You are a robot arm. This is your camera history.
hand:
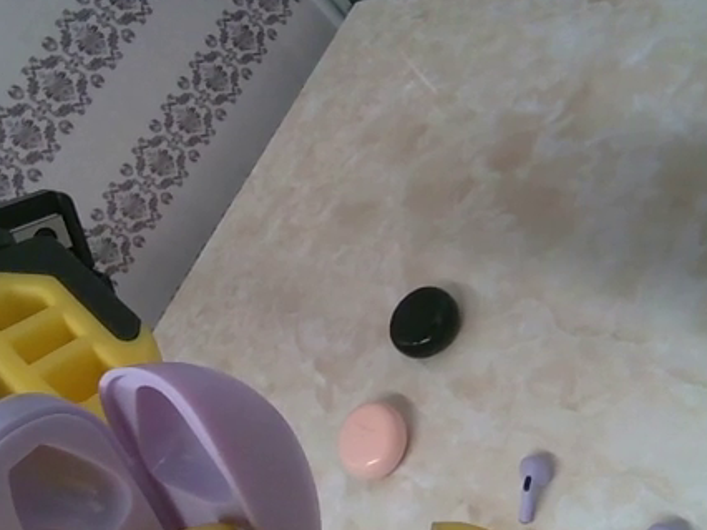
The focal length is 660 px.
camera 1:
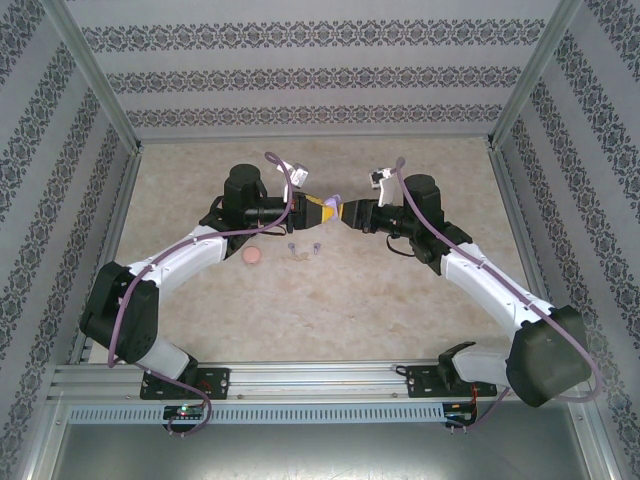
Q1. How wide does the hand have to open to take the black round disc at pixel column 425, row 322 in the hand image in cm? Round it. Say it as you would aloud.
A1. five centimetres

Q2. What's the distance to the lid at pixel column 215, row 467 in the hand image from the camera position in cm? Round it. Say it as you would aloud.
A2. nine centimetres

